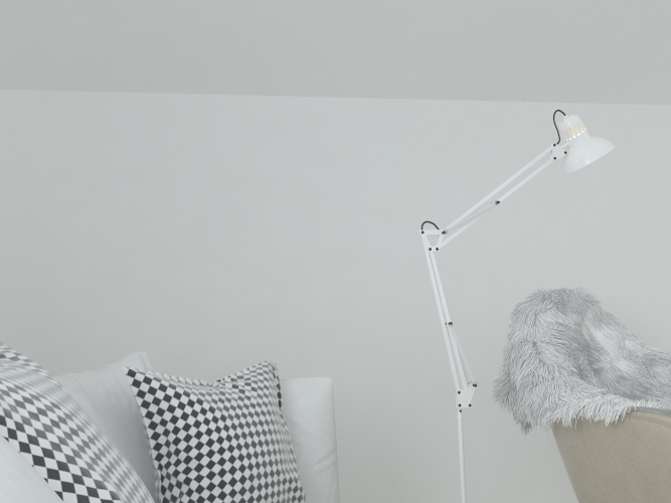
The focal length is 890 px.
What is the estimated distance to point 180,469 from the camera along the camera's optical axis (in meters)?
1.71

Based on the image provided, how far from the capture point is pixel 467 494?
113 inches

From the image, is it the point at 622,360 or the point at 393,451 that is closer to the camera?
the point at 622,360

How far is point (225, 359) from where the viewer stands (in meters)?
2.74

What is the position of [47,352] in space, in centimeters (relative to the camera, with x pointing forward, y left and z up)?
(263, 84, -30)

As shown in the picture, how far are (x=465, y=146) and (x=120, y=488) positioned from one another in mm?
2030

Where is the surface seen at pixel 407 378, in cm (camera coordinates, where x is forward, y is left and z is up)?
(286, -23, -41)

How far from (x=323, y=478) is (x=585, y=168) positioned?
62.3 inches

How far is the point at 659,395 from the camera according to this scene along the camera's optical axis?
238 centimetres

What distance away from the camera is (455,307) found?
2.92m

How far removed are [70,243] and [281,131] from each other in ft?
2.38

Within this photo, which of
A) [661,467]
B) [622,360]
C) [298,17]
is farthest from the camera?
[298,17]

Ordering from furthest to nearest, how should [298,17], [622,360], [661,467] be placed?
[298,17] → [622,360] → [661,467]

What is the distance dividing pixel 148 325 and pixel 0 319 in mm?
414

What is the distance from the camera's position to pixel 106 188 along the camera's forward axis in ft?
8.89

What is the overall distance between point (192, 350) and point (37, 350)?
0.44 m

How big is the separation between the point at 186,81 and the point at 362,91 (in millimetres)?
555

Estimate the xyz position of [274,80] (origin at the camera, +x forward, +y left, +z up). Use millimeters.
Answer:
(2800, 189, 527)

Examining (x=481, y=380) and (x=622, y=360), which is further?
(x=481, y=380)

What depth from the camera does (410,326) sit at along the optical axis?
113 inches

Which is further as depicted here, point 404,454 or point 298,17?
point 404,454

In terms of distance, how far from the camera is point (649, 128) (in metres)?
3.14

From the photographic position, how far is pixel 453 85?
2.93 meters
